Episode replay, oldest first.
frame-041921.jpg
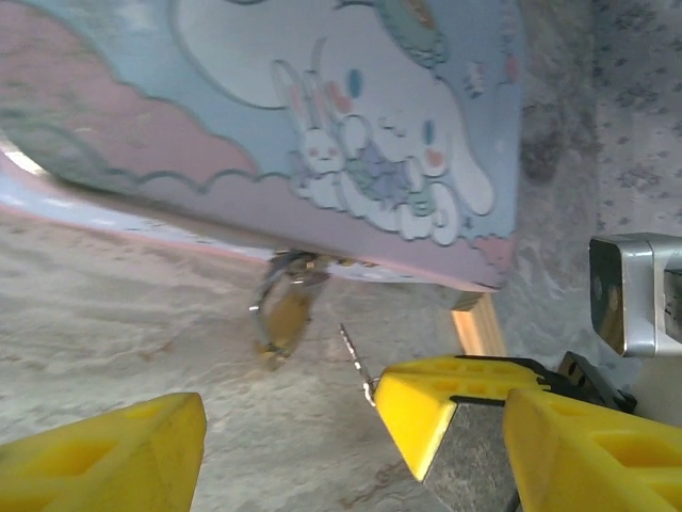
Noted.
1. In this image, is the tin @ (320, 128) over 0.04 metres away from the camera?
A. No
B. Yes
B
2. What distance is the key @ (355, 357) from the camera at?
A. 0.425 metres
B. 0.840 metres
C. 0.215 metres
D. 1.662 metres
C
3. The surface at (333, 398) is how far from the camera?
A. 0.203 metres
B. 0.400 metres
A
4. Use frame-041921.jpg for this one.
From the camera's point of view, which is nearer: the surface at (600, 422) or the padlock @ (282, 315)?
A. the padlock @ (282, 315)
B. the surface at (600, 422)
B
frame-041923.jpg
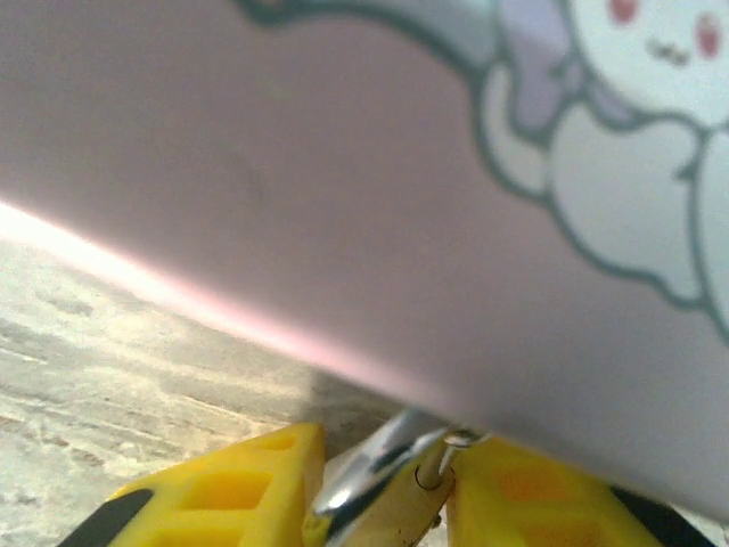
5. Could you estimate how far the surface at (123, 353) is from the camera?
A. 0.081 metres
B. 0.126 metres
A
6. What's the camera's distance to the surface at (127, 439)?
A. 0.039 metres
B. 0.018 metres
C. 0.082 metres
C
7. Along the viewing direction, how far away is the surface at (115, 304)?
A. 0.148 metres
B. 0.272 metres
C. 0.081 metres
C
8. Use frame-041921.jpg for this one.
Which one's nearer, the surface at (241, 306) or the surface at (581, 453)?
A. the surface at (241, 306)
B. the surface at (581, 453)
B
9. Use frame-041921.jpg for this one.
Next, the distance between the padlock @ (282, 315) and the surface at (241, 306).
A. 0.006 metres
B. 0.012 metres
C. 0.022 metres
C
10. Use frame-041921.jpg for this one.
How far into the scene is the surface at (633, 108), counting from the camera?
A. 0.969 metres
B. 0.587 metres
B
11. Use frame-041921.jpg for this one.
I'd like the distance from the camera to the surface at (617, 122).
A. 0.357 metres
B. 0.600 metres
B
